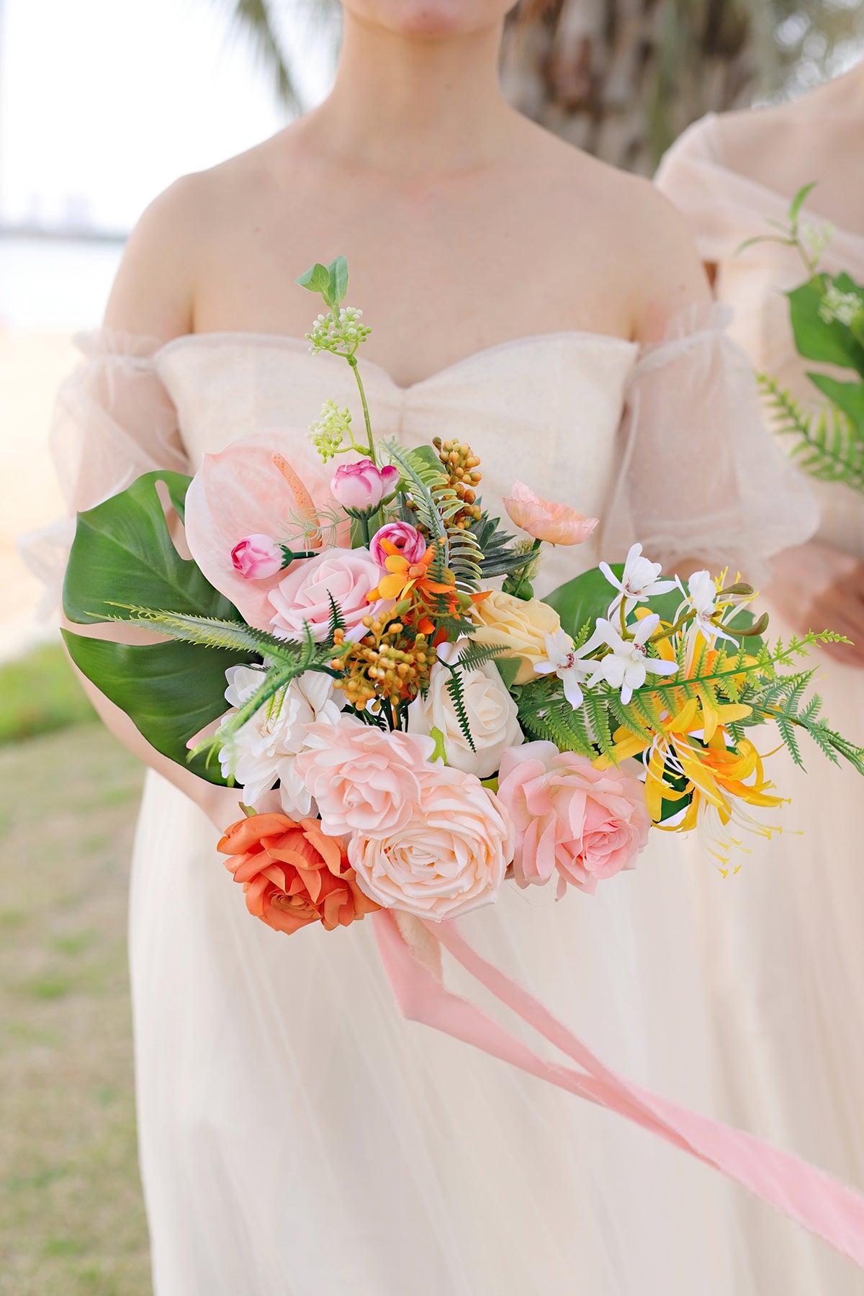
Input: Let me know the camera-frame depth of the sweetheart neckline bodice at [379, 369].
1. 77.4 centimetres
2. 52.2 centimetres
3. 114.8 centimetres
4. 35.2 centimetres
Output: 3
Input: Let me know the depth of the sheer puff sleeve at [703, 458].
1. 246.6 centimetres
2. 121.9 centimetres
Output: 2
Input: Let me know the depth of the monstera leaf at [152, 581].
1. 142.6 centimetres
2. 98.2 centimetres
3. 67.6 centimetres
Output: 2
